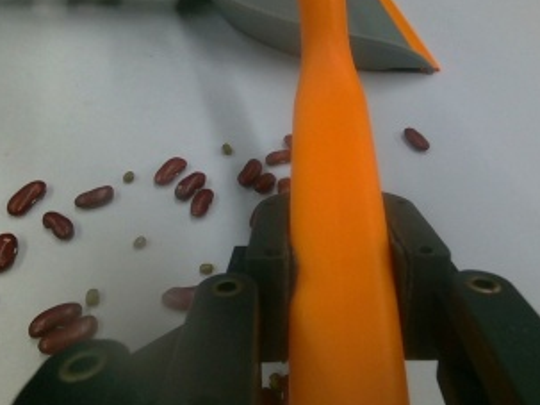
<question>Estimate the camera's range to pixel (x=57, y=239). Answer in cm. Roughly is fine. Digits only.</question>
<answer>16</answer>
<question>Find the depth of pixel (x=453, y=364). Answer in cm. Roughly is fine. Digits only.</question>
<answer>7</answer>
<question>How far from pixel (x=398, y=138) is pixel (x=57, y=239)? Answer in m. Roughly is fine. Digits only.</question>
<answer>0.16</answer>
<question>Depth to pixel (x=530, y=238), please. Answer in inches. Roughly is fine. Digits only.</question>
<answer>7</answer>
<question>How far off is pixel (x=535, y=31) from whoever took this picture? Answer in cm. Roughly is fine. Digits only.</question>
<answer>28</answer>
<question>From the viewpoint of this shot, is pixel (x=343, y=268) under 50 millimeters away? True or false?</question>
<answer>false</answer>
